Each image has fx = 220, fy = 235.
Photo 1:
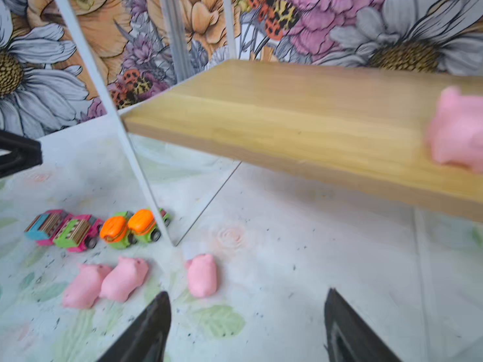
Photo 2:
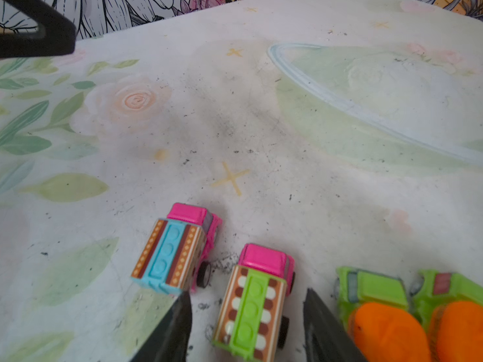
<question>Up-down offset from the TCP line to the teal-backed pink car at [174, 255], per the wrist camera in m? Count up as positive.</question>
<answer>+0.012</answer>
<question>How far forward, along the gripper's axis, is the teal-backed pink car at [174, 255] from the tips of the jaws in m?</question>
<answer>0.014</answer>
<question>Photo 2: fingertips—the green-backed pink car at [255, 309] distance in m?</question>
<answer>0.007</answer>
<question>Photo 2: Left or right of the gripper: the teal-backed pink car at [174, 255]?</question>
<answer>left</answer>
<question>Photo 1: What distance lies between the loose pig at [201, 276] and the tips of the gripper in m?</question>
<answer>0.146</answer>
